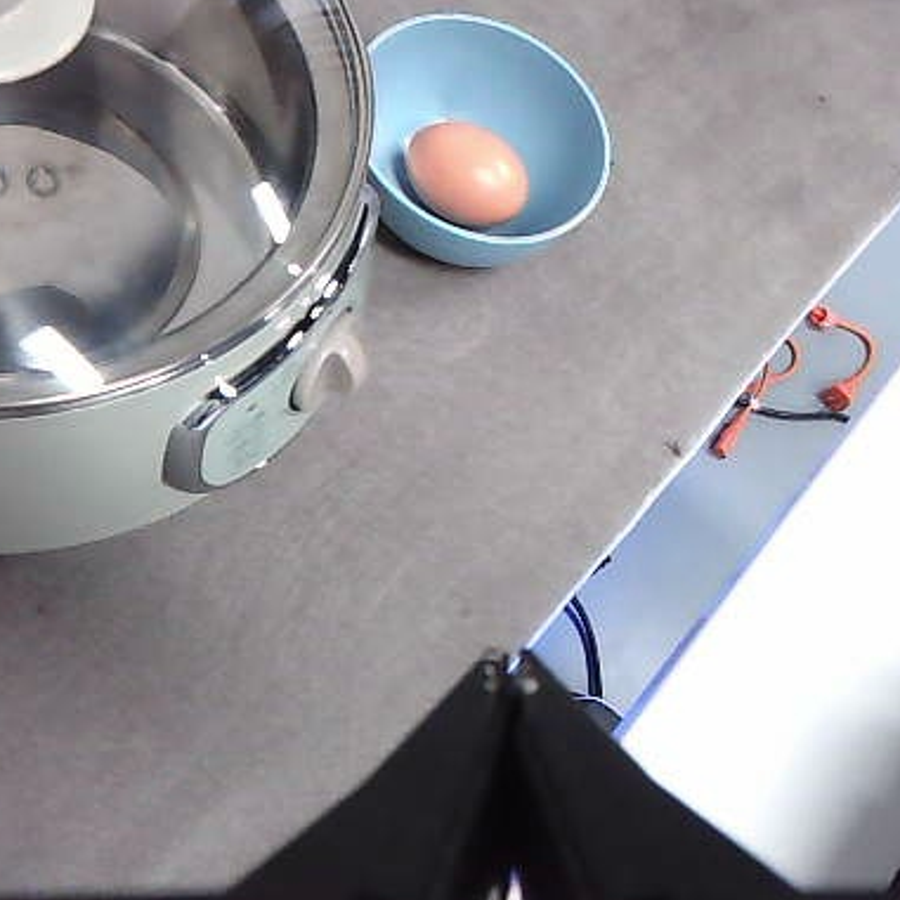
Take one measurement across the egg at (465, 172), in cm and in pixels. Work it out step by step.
True size ≈ 5.6 cm
Endpoints: (423, 130), (511, 218)
Size in pixels = √((511 − 423)² + (218 − 130)²) = 124 px
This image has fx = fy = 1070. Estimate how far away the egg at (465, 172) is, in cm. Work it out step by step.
Distance from the camera = focal length × true size ÷ size in pixels = 1070 × 5.6 ÷ 124 = 48.3 cm
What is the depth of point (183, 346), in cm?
31.0
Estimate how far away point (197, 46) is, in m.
0.412
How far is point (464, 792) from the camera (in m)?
0.094
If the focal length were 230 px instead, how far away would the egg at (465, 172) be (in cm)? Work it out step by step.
Distance from the camera = focal length × true size ÷ size in pixels = 230 × 5.6 ÷ 124 = 10.4 cm
